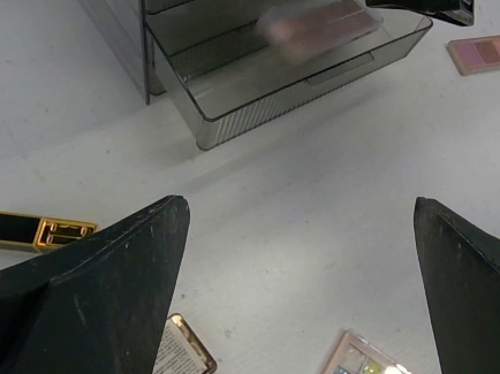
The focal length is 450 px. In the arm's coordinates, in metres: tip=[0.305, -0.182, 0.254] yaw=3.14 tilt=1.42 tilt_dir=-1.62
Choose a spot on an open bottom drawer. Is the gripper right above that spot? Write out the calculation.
Open bottom drawer: pixel (301, 90)
Spot straight below the gripper: (218, 327)
Offset right in the picture: about 0.035 m
Offset up in the picture: about 0.161 m
Picture right, in the arm's axes = (cos(yaw), sin(yaw)) = (cos(3.14), sin(3.14)) = (-1.000, 0.002)
Picture up, in the arm's axes = (-sin(yaw), cos(yaw)) = (-0.002, -1.000)
Move = offset right * picture right + offset up * picture up = 0.035 * (-1.000, 0.002) + 0.161 * (-0.002, -1.000) = (-0.035, -0.161) m
New position = tip + move = (0.305, -0.182) + (-0.035, -0.161) = (0.270, -0.343) m
Length of the move = sqrt((-0.035)^2 + (-0.161)^2) = 0.165 m
Lined up (within 0.02 m)? 0.165 >= 0.02, so no
